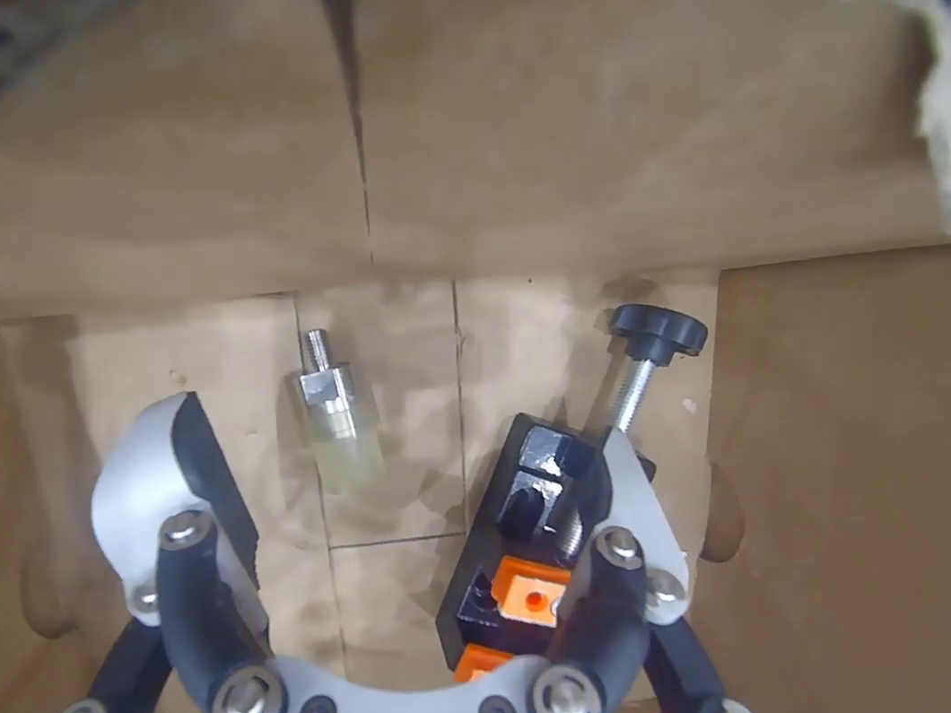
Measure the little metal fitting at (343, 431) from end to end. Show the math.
Real size ≈ 6.3 cm
Edge pixels: (325, 332), (354, 487)
Size in the image = √((354 - 325)² + (487 - 332)²) = 158 px
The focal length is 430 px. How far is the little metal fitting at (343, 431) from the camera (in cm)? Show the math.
Depth = focal length · real size / size in the image = 430 · 6.3 / 158 = 17.1 cm
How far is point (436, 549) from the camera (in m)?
0.194
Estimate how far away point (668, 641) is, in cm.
8.2
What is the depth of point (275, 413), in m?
0.173
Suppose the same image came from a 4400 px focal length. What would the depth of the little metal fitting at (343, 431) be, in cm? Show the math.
Depth = focal length · real size / size in the image = 4400 · 6.3 / 158 = 175.4 cm
